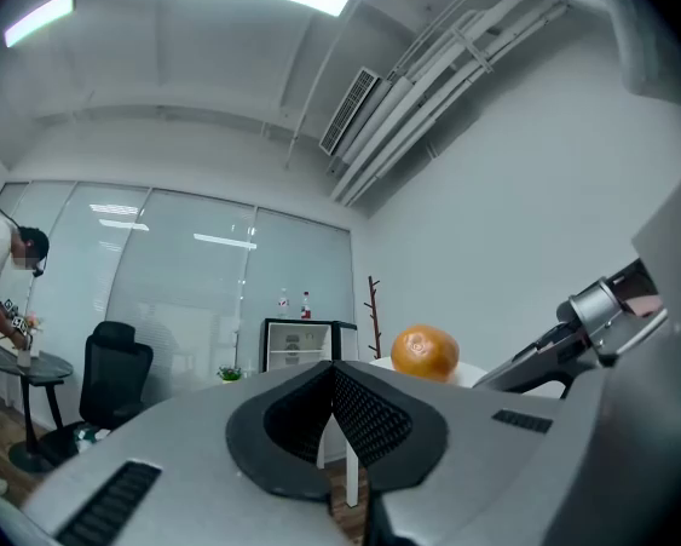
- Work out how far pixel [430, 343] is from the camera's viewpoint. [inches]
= 6.6
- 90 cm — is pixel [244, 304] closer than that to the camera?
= No
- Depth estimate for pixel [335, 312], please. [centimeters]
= 170.9
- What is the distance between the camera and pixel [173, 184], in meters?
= 1.260
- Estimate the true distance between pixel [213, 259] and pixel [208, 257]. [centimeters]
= 4.7
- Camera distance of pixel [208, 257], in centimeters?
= 129.6
